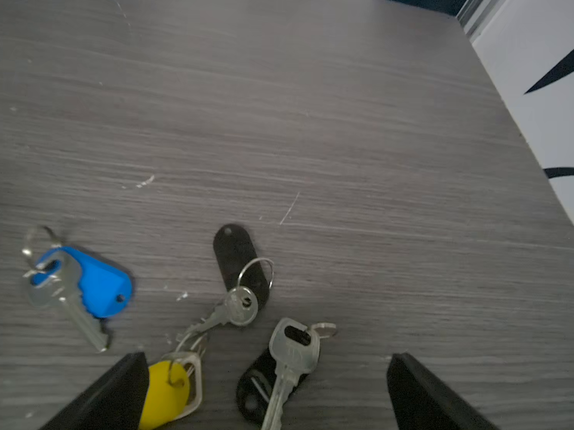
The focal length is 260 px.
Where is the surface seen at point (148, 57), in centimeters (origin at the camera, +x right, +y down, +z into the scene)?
(-11.9, -12.6, 21.7)

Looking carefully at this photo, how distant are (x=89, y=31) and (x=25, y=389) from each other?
0.26 m

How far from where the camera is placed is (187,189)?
165 mm

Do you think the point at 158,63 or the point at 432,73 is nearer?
the point at 158,63

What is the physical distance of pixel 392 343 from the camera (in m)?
0.15

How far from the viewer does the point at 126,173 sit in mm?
162

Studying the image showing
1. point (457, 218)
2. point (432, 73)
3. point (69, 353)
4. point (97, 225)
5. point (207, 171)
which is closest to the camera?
point (69, 353)

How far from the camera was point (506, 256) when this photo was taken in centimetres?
19.9

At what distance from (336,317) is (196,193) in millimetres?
111

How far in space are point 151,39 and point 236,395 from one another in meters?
0.27

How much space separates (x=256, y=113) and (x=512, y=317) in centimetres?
22.5

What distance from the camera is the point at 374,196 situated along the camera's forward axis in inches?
7.78

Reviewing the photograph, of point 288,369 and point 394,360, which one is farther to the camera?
point 288,369

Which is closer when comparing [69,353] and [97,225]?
[69,353]

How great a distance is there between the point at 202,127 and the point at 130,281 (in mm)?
113

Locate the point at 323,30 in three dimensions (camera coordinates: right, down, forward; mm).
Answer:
(41, -198, 301)

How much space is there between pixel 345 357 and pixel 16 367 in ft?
0.50

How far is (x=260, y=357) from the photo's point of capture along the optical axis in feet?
0.41

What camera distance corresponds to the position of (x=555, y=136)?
292mm

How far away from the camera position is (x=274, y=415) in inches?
4.68

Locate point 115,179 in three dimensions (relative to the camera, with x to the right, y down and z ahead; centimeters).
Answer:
(-10.9, -2.1, 15.8)

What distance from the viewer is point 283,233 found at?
16.5 cm

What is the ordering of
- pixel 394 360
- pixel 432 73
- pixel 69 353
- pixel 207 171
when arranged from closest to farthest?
pixel 394 360
pixel 69 353
pixel 207 171
pixel 432 73
